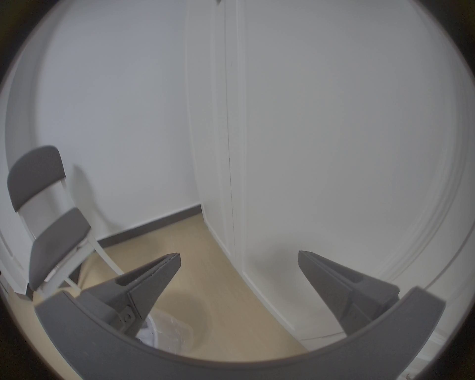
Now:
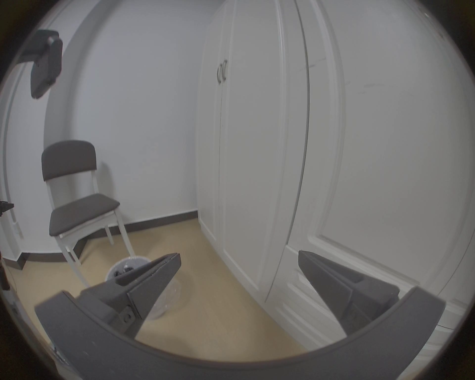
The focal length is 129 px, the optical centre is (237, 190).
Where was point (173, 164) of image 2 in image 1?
[162, 150]
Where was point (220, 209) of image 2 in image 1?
[235, 224]
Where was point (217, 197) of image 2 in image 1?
[229, 205]
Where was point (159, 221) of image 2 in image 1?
[156, 223]
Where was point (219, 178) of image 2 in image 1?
[231, 174]
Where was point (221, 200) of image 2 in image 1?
[236, 212]
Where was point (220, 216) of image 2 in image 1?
[235, 232]
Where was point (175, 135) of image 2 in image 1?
[158, 111]
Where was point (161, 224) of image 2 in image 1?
[160, 226]
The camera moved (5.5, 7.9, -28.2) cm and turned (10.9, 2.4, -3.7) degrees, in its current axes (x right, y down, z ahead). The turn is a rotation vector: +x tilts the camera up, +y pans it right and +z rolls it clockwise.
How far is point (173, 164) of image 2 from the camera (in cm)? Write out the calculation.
Same point in image 1: (162, 150)
Lens distortion: too large to triangulate
Depth by eye: about 100.2 cm
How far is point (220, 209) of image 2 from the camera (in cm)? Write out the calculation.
Same point in image 1: (235, 224)
Lens distortion: small
Corrected for the turn = (235, 224) rotated by (-10.9, -2.4, 3.7) degrees = (226, 252)
Parallax in y = 252 - 209 = 43 px
Pixels from centre = 252 - 190 = 62 px
Depth = (focal length * move down - pixels from centre * move ahead) / parallax = (129 * 7.9 - 62 * (-28.2)) / 43 = (1019.1 - (-1748.4)) / 43 = 2767.5 / 43 = 64.4 cm
